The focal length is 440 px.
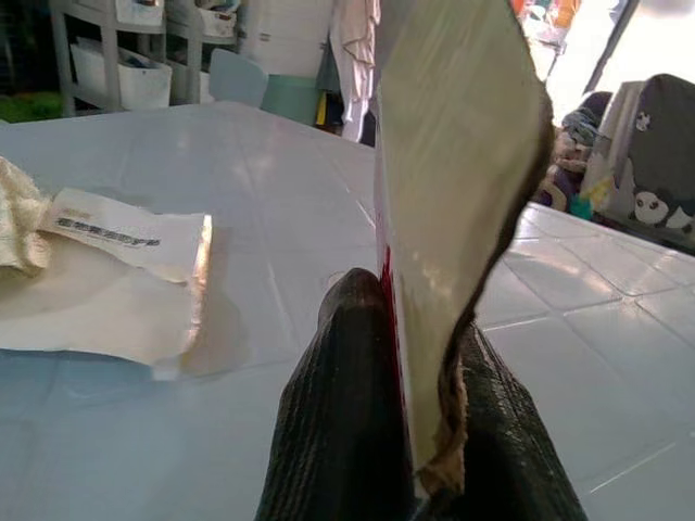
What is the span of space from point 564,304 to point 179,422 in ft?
0.981

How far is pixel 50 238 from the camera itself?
239 mm

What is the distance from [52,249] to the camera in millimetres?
232

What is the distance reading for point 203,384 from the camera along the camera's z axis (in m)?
0.196

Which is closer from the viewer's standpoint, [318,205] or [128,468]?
[128,468]

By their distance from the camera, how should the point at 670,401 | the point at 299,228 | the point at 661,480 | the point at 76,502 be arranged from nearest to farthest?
1. the point at 76,502
2. the point at 661,480
3. the point at 670,401
4. the point at 299,228

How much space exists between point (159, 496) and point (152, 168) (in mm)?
310

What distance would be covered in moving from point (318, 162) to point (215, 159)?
0.122 m

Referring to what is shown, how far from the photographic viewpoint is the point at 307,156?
1.731 ft

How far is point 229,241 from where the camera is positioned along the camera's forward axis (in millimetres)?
313

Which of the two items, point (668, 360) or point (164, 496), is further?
point (668, 360)

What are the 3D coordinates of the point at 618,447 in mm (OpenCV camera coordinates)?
(139, 100, 225)

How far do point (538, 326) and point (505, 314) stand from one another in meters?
0.024

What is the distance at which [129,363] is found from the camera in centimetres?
19.8

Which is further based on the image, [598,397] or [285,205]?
[285,205]

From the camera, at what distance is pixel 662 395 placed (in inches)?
10.81

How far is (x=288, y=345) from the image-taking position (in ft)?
0.760

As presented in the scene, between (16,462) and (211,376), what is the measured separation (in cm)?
7.3

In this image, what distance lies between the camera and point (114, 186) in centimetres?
34.7

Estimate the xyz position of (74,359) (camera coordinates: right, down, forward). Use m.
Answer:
(-0.119, 0.047, 0.193)

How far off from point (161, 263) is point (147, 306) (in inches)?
1.74

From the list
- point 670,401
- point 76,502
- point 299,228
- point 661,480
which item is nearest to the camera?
point 76,502

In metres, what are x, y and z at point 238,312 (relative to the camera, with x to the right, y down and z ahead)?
(-0.060, 0.033, 0.246)
